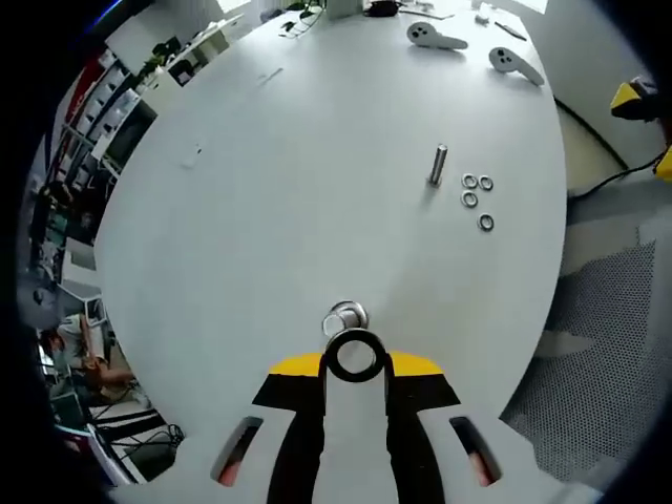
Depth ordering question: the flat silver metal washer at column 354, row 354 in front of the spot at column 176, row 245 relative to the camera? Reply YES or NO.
YES

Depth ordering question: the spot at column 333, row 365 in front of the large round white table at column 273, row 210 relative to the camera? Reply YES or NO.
YES

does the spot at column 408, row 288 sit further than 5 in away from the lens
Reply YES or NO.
YES

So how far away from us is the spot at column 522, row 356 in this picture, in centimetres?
16.2 cm

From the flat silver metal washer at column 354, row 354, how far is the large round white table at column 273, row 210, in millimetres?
178 mm

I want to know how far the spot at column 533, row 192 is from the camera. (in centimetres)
19.6 cm

